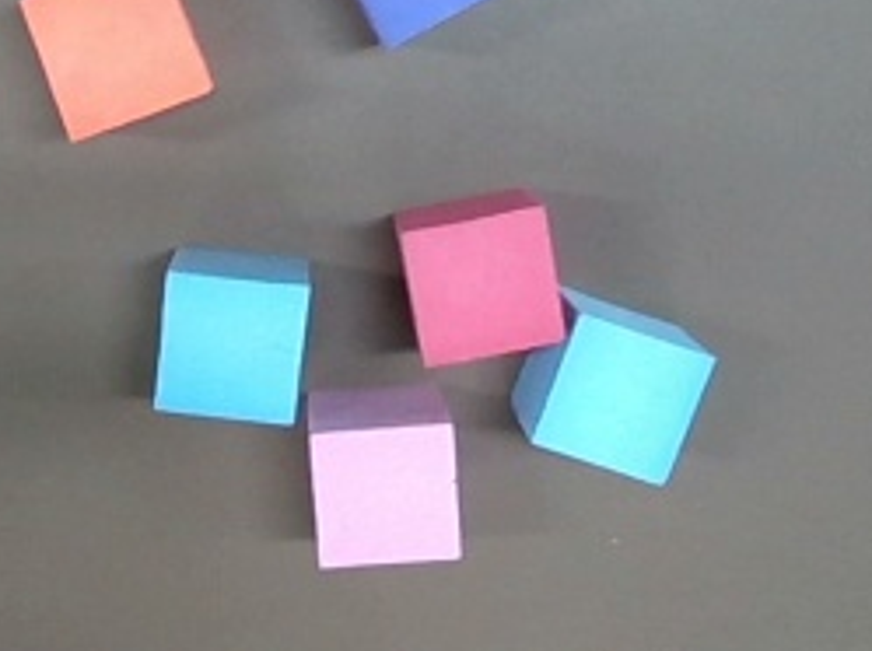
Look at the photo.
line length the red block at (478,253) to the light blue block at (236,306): 10.1 cm
